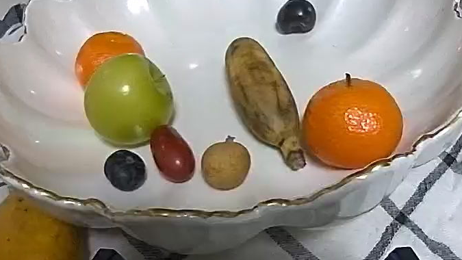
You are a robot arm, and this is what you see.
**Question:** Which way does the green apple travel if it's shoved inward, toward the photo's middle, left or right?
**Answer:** right

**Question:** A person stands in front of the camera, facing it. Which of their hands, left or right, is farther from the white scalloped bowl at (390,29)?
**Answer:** right

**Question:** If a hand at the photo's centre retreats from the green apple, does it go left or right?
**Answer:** right

